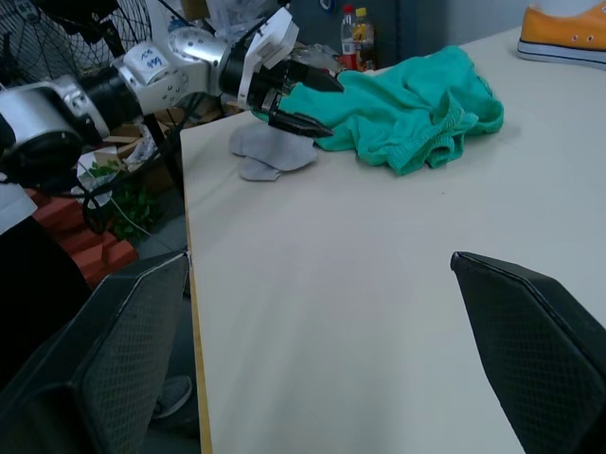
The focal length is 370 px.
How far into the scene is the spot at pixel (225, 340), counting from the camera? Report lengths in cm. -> Estimated at 28 cm.
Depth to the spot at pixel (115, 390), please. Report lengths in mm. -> Maybe 61 mm.
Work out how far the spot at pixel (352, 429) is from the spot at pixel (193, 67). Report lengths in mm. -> Looks like 364 mm.
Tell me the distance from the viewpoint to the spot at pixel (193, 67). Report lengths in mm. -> About 388 mm from the camera.
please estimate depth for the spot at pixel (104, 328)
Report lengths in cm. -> 6 cm, roughly.
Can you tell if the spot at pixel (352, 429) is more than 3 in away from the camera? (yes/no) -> Yes.
